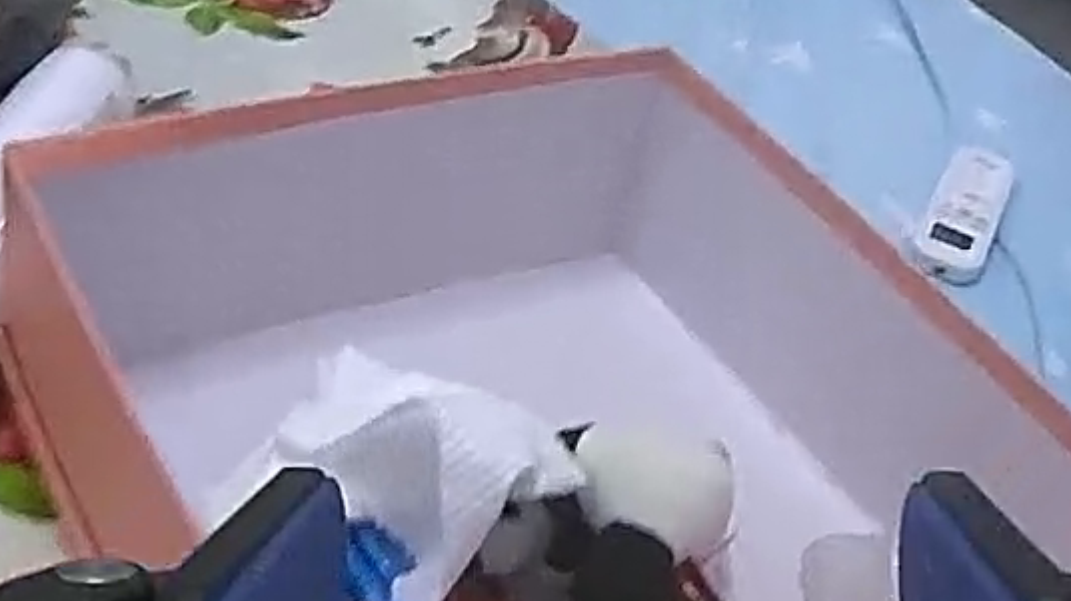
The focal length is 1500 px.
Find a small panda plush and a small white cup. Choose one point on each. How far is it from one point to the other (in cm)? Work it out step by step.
Small panda plush: at (658, 492), depth ≈ 50.2 cm
Small white cup: at (852, 590), depth ≈ 56.9 cm
Offset across the image ≈ 9.6 cm
Depth offset = 56.9 - 50.2 = 6.7 cm
Distance = √(offset across the image² + depth offset²) = √(9.6² + 6.7²) = 11.7 cm
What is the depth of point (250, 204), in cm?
58.5
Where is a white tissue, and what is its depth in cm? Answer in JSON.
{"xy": [412, 458], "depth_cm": 44.3}
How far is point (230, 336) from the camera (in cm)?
61.7
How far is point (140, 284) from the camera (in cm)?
57.1
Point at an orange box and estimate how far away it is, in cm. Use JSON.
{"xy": [840, 230], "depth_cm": 60.0}
